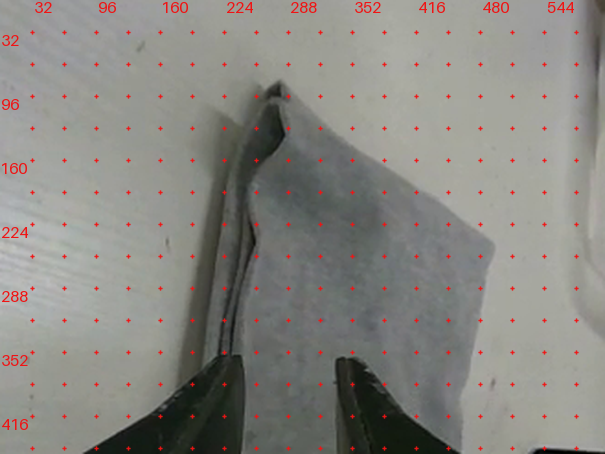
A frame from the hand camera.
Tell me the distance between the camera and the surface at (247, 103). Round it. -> 28cm
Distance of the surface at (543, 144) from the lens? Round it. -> 58cm
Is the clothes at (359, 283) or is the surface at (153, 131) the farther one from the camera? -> the clothes at (359, 283)
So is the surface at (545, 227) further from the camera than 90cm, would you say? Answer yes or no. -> no
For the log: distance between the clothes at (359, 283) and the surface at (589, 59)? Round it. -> 52cm
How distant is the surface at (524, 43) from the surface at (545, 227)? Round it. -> 14cm
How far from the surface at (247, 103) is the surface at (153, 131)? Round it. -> 5cm
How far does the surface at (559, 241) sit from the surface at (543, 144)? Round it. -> 9cm
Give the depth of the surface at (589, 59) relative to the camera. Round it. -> 72cm
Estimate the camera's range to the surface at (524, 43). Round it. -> 56cm
